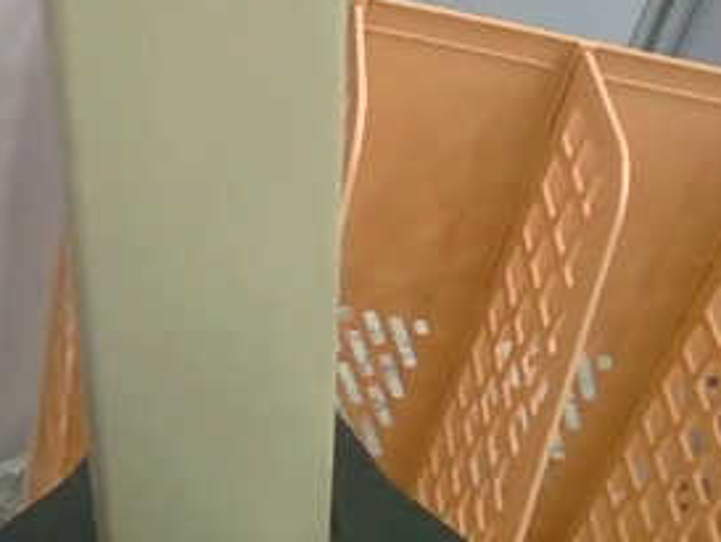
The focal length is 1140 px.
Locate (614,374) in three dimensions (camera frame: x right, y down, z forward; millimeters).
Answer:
(106, 43, 494)

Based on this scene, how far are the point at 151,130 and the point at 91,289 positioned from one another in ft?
0.036

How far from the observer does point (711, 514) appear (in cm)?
42.2

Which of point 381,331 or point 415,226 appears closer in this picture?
point 415,226

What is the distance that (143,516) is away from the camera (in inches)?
3.02

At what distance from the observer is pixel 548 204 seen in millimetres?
404

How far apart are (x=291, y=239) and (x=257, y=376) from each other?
0.010 metres

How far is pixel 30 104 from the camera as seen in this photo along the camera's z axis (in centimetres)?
42.7

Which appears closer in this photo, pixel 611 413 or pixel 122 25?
pixel 122 25

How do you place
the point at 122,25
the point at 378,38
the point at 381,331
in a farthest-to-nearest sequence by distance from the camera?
the point at 381,331 > the point at 378,38 > the point at 122,25

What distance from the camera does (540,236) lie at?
0.411 metres

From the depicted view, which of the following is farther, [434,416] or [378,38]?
[434,416]

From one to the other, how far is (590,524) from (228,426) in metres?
0.473

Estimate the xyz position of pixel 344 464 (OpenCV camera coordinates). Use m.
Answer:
(-0.002, 0.019, 0.113)

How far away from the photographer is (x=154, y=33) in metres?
0.060

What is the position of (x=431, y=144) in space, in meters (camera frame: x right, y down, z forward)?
(0.025, -0.046, 0.418)

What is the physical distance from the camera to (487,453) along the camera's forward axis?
42.5 centimetres

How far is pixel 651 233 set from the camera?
44.6 cm

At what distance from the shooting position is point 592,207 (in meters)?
0.361

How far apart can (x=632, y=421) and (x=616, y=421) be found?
1.0 centimetres

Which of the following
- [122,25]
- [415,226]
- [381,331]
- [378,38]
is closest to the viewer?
[122,25]
